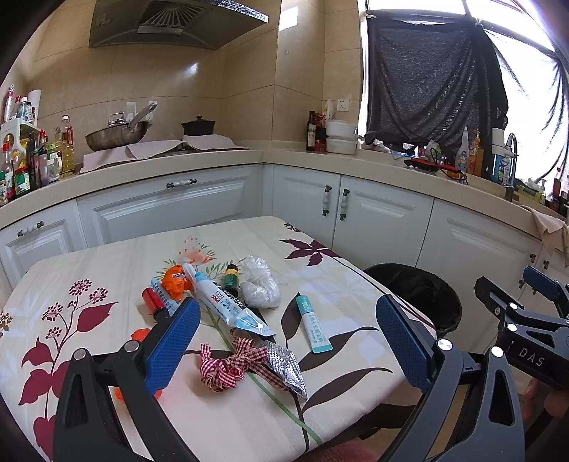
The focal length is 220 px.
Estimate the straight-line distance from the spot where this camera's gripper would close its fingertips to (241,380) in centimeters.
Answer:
12.9

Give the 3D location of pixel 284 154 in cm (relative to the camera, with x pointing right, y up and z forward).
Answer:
(-1.3, 35.1, 86.6)

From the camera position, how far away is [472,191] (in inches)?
17.31

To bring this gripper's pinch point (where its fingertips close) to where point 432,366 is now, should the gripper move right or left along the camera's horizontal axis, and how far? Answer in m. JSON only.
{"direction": "right", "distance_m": 0.053}

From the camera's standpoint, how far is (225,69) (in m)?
1.107

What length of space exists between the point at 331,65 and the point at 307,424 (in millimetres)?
1633

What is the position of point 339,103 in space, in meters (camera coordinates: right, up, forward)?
(0.328, 0.853, 1.163)

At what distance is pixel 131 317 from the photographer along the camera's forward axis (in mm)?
233

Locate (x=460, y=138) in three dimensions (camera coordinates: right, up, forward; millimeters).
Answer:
(945, 554, 821)

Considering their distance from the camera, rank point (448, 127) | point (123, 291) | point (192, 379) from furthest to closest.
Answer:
point (448, 127) > point (123, 291) > point (192, 379)

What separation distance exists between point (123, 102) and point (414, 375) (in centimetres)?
141.3

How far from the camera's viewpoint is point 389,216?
2.219 ft

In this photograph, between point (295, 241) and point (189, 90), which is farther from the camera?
point (189, 90)

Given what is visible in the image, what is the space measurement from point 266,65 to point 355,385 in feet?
4.355

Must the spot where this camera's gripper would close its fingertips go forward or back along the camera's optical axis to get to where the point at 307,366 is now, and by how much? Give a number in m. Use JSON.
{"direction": "forward", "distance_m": 0.074}

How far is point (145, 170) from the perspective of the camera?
0.577 metres

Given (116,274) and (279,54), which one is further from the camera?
(279,54)

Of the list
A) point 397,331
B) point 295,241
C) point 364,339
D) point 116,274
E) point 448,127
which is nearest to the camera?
point 397,331

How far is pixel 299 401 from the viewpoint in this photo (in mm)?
166

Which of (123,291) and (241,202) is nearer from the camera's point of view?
(123,291)

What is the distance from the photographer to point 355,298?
31.3 cm

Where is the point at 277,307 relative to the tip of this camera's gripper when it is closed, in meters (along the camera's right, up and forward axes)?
(-0.014, -0.060, 0.161)

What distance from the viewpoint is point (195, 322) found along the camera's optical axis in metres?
0.102

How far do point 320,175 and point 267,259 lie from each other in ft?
1.684

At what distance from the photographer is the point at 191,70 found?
963mm

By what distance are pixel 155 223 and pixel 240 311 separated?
61.3 centimetres

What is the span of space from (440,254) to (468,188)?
0.239 metres
